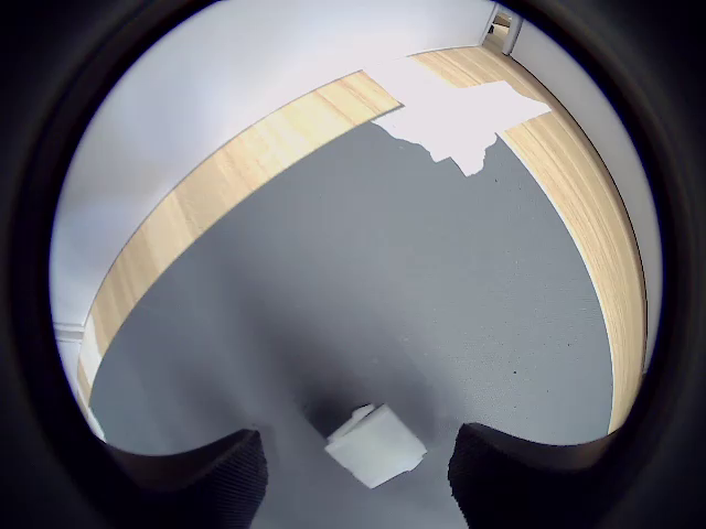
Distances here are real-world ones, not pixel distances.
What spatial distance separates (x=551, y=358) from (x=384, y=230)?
8.7cm

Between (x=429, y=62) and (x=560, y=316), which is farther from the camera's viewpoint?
(x=429, y=62)

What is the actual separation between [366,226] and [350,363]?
1.79 inches

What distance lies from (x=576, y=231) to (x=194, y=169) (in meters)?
0.178

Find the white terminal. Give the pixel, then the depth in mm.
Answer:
(375, 444), 86 mm

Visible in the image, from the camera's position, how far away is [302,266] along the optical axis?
0.103 m

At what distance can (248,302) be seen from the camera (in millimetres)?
101

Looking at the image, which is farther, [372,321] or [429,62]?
[429,62]

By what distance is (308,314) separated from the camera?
10.0 cm

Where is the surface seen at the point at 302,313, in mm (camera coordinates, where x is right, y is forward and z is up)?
(-17, 100, -13)

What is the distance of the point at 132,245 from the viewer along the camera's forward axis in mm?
105

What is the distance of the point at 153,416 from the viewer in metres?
0.092

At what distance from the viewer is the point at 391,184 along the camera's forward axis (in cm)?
10.8

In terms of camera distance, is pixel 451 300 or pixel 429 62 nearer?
pixel 451 300

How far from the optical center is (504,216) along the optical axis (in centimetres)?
10.6

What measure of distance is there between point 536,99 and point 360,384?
0.187 metres

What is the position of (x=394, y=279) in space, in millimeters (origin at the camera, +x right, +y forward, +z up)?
(12, 102, -2)

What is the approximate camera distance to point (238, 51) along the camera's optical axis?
0.065 m
